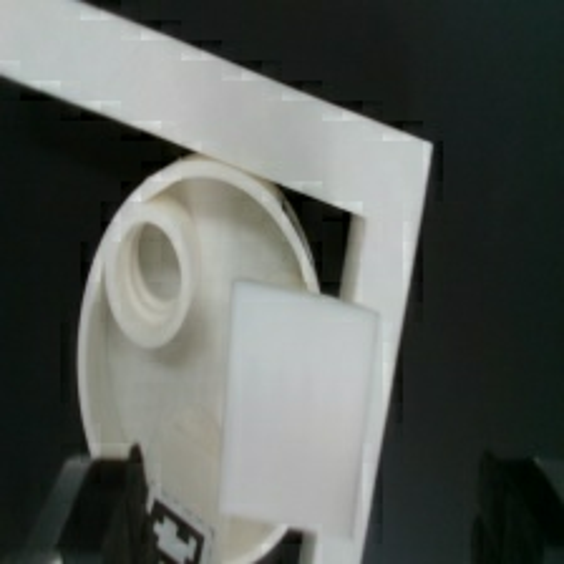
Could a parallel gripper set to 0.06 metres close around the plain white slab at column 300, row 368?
Yes.

